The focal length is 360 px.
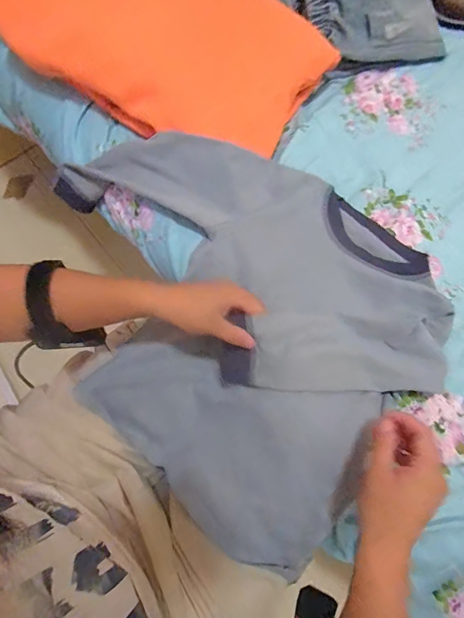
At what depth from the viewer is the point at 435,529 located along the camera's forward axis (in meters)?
0.364

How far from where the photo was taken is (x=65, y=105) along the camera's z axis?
52.6 centimetres

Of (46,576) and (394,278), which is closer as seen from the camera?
(46,576)

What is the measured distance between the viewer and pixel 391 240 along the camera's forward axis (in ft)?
1.518

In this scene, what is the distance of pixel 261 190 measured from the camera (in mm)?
456

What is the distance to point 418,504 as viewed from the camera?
285 mm

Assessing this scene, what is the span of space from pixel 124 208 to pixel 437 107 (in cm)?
48.0

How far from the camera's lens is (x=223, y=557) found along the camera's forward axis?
1.276 ft

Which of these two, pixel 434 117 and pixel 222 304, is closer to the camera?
pixel 222 304

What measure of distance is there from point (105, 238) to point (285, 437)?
0.958 m

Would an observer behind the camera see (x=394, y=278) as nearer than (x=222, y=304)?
No

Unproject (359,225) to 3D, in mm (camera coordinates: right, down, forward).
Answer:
(166, -108, 465)

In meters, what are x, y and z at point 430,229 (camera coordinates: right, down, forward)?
(0.263, -0.105, 0.473)

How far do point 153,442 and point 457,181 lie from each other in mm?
531

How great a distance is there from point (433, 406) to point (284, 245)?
255 mm

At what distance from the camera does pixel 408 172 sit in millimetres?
500

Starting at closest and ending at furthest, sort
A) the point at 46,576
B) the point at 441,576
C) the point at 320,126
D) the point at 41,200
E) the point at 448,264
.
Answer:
the point at 46,576
the point at 441,576
the point at 448,264
the point at 320,126
the point at 41,200

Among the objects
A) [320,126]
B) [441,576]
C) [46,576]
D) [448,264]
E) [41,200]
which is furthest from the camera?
[41,200]

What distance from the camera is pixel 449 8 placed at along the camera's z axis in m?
0.586

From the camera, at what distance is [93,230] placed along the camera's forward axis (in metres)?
1.121

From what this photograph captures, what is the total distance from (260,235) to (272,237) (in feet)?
0.051

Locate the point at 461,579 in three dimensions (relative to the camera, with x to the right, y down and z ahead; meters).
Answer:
(0.238, 0.281, 0.355)

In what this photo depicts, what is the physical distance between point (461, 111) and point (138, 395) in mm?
605
